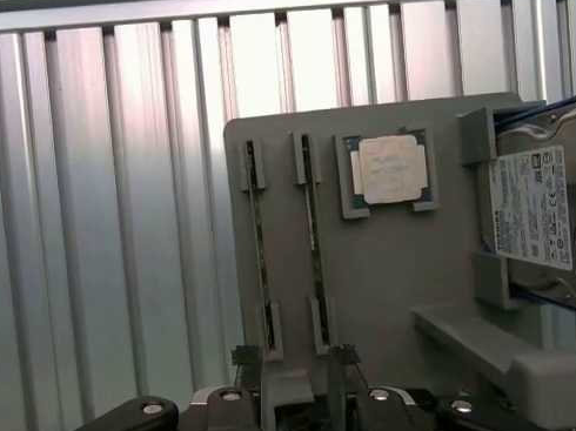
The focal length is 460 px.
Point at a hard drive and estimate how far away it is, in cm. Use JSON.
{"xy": [564, 188], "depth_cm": 22.3}
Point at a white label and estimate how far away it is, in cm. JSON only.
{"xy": [528, 180], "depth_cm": 25.1}
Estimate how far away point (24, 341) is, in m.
0.322
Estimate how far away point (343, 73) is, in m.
0.324
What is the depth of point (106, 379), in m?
0.322
